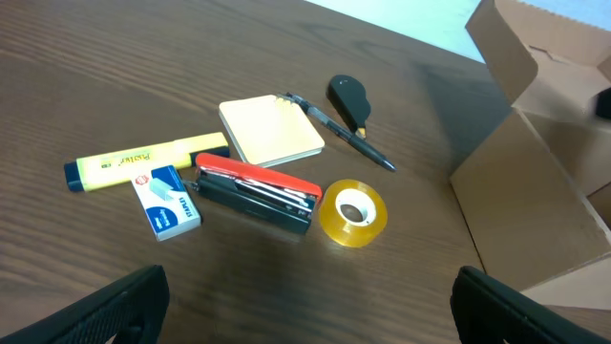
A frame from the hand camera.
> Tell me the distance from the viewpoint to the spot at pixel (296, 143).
294mm.
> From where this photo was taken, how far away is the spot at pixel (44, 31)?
315mm.
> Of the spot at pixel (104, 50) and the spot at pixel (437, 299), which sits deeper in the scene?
The spot at pixel (104, 50).
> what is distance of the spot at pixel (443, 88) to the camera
473mm.
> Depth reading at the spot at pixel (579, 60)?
374mm.
